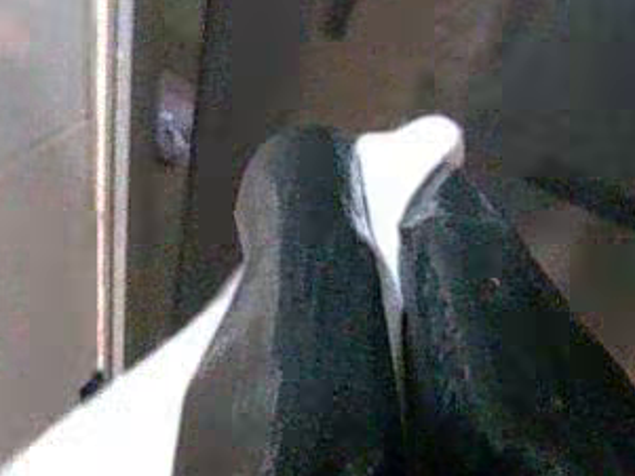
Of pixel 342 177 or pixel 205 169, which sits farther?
pixel 205 169

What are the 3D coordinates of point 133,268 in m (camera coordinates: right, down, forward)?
(-0.116, 0.018, 0.543)

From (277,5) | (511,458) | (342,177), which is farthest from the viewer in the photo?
(277,5)

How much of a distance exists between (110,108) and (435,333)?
0.424m

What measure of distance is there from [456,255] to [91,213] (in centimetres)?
45.4

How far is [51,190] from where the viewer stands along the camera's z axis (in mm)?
469

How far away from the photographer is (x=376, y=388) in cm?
6.3

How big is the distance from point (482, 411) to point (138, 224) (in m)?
0.479

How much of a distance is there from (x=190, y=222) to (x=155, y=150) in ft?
0.159

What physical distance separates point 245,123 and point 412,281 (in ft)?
1.260

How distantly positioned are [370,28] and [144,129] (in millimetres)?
166

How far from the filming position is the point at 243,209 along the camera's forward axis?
0.285 feet

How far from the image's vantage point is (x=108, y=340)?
577 mm

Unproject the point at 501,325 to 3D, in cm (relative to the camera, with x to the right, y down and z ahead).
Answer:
(1.4, 0.6, 6.6)

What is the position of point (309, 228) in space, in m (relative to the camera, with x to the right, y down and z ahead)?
(-0.001, -0.001, 0.074)

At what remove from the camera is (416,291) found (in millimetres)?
71

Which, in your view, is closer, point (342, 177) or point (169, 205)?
point (342, 177)

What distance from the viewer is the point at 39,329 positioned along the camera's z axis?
521 millimetres

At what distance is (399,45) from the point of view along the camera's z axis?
14.71 inches

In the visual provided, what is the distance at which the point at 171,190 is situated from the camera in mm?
516

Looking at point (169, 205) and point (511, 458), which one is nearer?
point (511, 458)

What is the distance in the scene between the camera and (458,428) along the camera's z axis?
0.208 feet

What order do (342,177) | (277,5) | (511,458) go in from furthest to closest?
(277,5) → (342,177) → (511,458)
